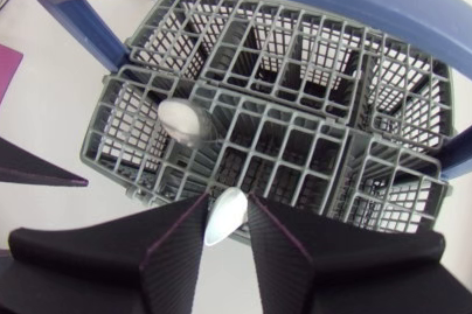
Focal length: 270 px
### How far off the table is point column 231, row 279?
0.0 centimetres

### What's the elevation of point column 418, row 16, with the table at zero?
21.5 centimetres

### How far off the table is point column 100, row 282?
21.7 centimetres

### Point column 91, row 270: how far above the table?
21.8 centimetres

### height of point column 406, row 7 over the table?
21.5 centimetres

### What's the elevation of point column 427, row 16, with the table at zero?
21.5 centimetres

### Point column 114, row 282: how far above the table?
21.7 centimetres

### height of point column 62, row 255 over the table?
22.0 centimetres

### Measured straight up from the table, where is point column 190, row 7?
11.9 centimetres

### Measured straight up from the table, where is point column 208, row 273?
0.0 centimetres

